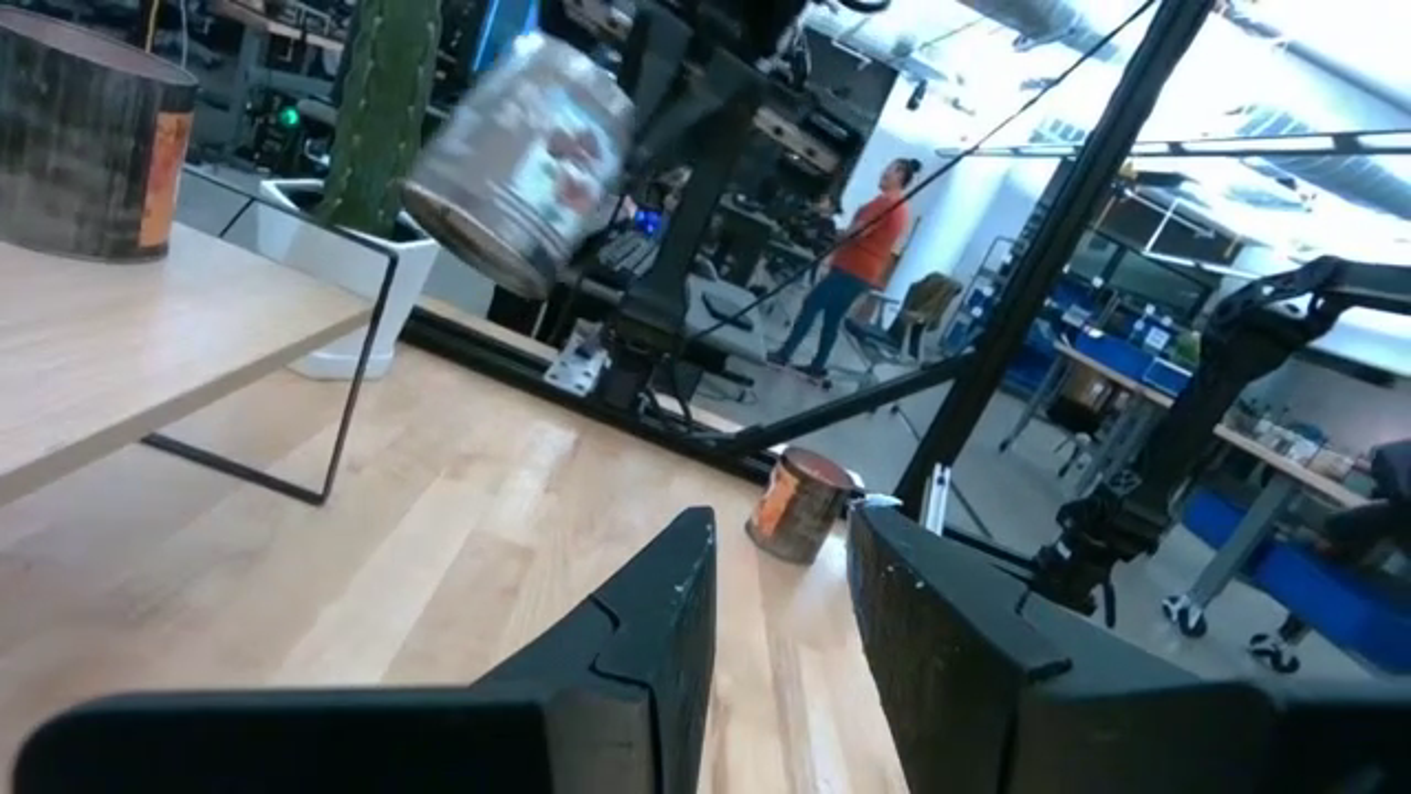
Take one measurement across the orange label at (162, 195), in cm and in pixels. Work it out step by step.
Real size ≈ 6.5 cm
Endpoints: (155, 243), (176, 112)
Size in the image = √((176 - 155)² + (243 - 112)²) = 133 px
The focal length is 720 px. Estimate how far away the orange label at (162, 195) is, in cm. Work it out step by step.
Depth = focal length × real size / size in the image = 720 × 6.5 / 133 = 35.2 cm
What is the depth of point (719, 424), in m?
0.922
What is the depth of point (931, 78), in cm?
531.1
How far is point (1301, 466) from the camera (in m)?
3.261
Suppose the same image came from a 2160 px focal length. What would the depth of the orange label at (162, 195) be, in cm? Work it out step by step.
Depth = focal length × real size / size in the image = 2160 × 6.5 / 133 = 105.6 cm
